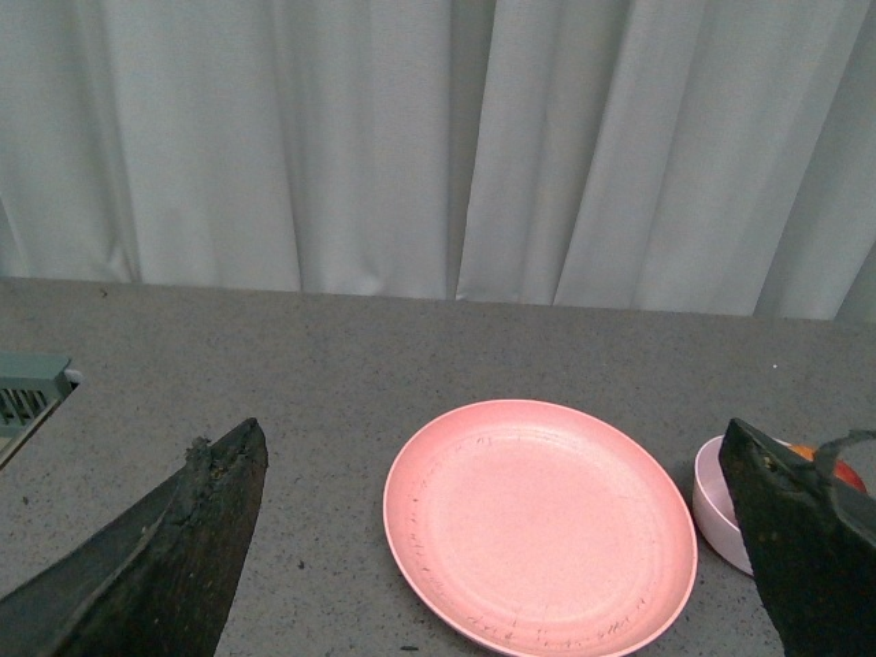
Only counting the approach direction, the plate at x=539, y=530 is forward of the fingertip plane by 20.3 cm.
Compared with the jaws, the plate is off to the right.
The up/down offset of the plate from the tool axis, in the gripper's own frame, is 26.4 cm down.
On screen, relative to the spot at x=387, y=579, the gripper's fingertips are higher.
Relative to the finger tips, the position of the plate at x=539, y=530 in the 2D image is lower.
